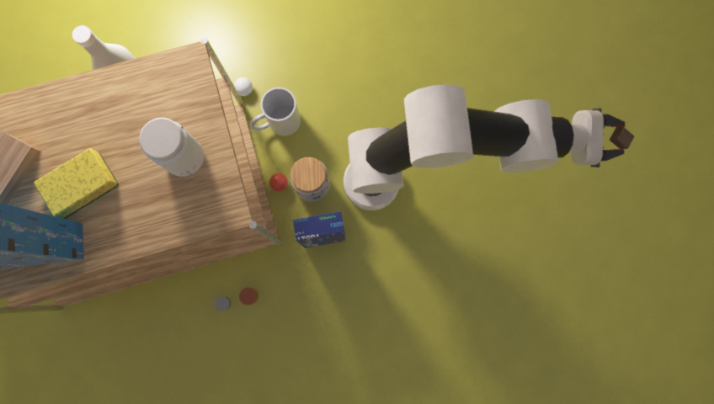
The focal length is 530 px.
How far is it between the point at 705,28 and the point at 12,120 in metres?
1.425

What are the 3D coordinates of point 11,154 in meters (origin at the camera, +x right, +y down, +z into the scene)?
(-0.524, -0.072, 0.803)

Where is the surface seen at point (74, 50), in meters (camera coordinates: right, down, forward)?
(-0.636, -0.340, 1.195)

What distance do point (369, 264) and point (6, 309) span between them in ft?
2.191

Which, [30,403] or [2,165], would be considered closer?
[2,165]

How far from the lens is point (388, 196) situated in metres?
1.111

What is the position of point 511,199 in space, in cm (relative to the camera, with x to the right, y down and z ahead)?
(33.5, -0.5, 114.8)

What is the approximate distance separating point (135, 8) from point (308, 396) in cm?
94.2

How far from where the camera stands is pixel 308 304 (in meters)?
1.107

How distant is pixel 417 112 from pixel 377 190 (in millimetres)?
242

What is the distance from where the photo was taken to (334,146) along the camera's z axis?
1164mm

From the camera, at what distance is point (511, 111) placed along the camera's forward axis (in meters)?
0.855

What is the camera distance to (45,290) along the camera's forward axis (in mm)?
944

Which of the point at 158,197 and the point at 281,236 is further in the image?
the point at 281,236

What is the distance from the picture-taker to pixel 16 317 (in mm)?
1097

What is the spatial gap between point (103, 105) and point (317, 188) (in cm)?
40.0

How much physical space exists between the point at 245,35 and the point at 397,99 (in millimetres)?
376

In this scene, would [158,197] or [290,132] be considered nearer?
[158,197]

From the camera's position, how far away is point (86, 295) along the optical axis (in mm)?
1091

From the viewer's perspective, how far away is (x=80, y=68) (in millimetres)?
1188

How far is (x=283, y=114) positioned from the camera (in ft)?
3.841
